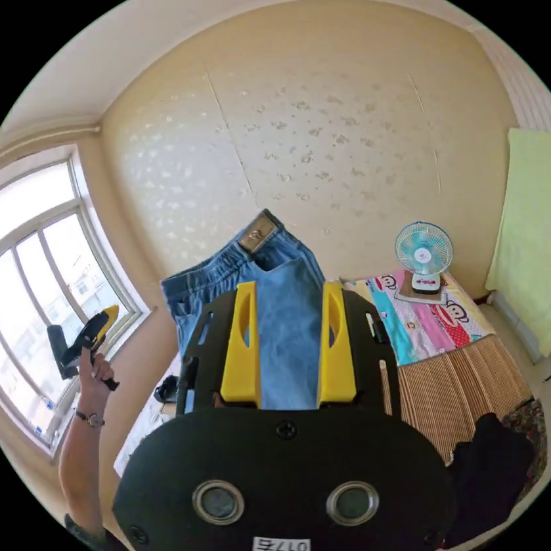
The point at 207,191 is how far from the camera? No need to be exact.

about 1.34 m

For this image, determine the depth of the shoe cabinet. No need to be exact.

not visible

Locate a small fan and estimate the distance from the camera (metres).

423,255, 0.94 m

